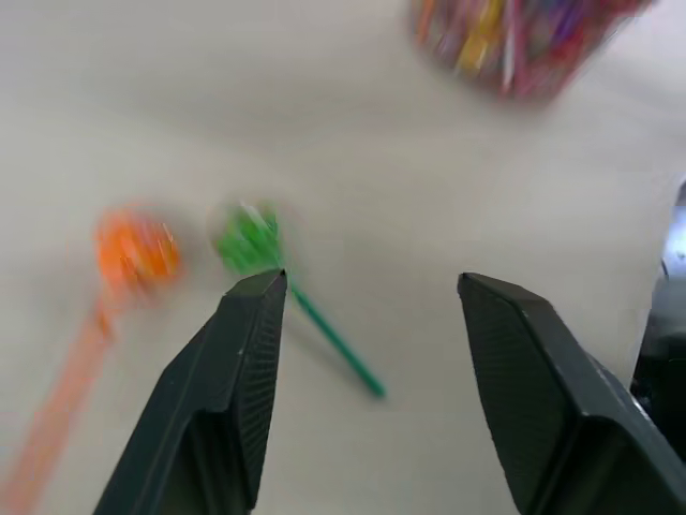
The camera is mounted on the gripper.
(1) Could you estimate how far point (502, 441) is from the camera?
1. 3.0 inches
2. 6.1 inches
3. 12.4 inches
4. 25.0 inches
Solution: 1
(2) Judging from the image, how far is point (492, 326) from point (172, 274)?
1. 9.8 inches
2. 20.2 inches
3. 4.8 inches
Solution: 3
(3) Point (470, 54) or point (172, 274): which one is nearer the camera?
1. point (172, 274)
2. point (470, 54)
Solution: 1
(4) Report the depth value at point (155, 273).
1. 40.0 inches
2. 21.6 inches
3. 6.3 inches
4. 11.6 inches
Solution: 3
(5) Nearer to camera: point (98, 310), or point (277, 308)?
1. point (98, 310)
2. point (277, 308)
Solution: 2
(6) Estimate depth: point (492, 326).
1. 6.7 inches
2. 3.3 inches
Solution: 2
